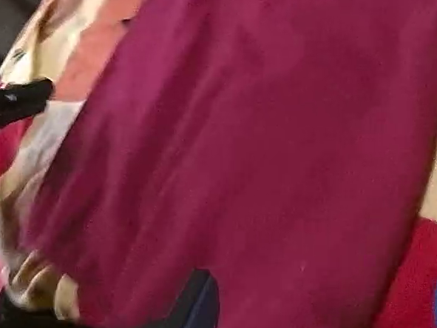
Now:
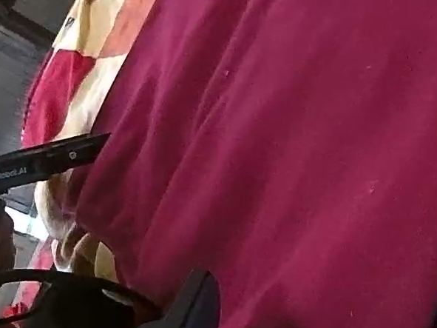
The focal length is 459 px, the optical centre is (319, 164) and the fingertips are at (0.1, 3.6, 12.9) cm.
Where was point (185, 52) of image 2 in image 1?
[142, 123]
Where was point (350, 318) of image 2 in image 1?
out of view
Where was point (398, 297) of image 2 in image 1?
out of view
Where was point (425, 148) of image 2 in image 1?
[335, 241]
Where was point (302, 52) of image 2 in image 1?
[245, 145]
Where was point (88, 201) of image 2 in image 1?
[52, 243]
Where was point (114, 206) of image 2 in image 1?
[78, 251]
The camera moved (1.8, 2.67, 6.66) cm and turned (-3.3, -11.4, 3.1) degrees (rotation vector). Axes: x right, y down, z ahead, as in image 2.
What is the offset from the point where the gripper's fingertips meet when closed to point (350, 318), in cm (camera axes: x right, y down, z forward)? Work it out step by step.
In image 1: out of view, so can't triangulate
Depth by eye ≈ 14.0 cm
Right of the camera ≈ 1.0 cm
Down from the camera ≈ 4.9 cm
From the fingertips = (right, down, depth) - fingertips = (1.0, 4.9, 14.0) - (0.1, 3.6, 12.9) = (0.9, 1.3, 1.1) cm
Would the fingertips close on that exact spot? maybe
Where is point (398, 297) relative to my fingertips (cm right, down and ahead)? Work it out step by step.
In image 1: out of view, so can't triangulate
Depth by eye ≈ 13.2 cm
Right of the camera ≈ 2.4 cm
Down from the camera ≈ 4.0 cm
From the fingertips = (right, down, depth) - fingertips = (2.4, 4.0, 13.2) - (0.1, 3.6, 12.9) = (2.3, 0.4, 0.3) cm
Would the fingertips close on that exact spot? maybe
